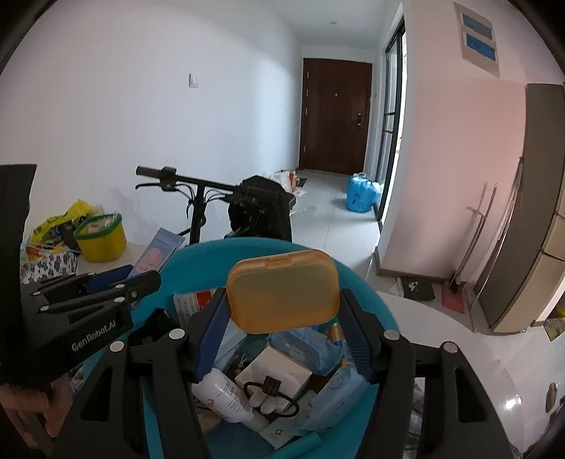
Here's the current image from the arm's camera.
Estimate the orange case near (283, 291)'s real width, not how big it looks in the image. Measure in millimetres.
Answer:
about 58 mm
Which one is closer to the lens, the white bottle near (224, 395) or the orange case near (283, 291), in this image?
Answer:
the orange case
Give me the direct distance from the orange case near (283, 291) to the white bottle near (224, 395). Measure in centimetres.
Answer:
about 14 cm
